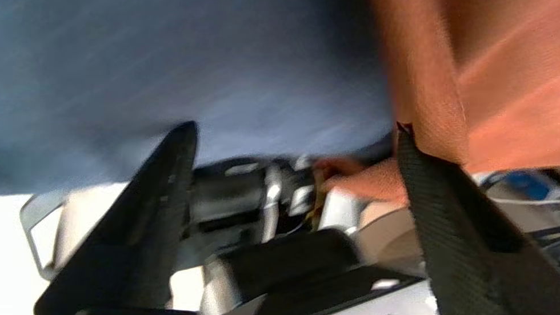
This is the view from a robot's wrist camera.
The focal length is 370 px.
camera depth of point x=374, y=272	36.5 cm
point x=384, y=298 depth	33.7 cm
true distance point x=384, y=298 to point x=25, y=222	45.6 cm
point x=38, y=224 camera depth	48.5 cm
